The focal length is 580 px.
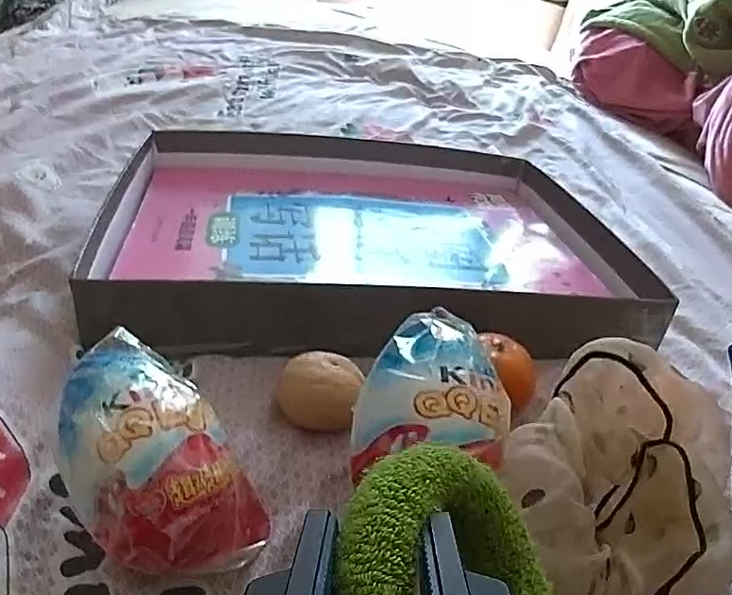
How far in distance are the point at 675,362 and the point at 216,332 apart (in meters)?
0.251

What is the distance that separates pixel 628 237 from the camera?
456 millimetres

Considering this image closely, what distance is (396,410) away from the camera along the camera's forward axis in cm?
16.7

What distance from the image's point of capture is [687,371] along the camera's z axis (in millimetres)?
295

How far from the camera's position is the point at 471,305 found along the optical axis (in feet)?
0.854

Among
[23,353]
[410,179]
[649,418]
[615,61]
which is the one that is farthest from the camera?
[615,61]

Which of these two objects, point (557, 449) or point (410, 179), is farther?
point (410, 179)

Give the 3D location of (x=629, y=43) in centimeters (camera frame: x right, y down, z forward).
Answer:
(49.2, -50.1, 96.0)

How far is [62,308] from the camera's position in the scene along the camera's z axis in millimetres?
257

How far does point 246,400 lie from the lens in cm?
22.3

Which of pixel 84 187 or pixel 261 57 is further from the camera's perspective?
pixel 261 57

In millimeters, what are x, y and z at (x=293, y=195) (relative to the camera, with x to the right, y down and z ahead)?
(-51, -72, 405)

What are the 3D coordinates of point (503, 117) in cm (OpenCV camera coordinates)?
(17.2, -23.3, 70.8)

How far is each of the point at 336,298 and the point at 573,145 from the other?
1.729 ft

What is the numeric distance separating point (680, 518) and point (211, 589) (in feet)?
0.489

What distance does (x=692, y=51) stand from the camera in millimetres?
865

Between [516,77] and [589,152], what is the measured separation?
0.356m

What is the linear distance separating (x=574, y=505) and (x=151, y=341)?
0.181 meters

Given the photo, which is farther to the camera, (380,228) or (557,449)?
(380,228)

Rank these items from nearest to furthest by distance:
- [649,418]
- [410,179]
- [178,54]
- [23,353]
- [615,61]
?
[649,418]
[23,353]
[410,179]
[178,54]
[615,61]

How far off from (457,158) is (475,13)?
9.260ft

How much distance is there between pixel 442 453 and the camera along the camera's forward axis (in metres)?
0.127

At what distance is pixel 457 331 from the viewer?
0.619 feet
